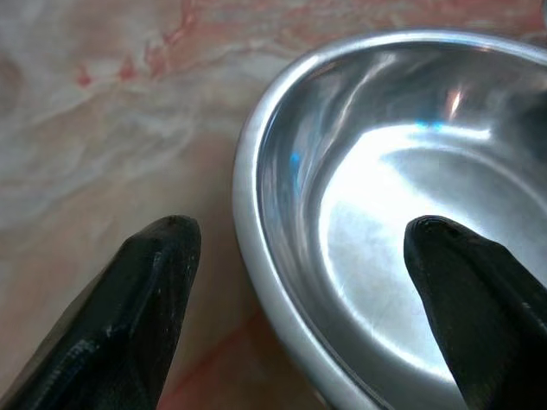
Query: what is distance between the large steel bowl seen at (385, 240) and pixel (346, 284)
A. 1.5 cm
B. 5.1 cm
C. 2.8 cm
Result: C. 2.8 cm
Query: Roughly how far is pixel (269, 288) from pixel (397, 175) in the actual scene?
A. 19.1 cm
B. 10.2 cm
C. 5.5 cm
D. 35.6 cm
Result: B. 10.2 cm
Query: Estimate how far from the lens the large steel bowl seen at (385, 240) is.
A. 14.7 cm
B. 30.8 cm
Result: A. 14.7 cm
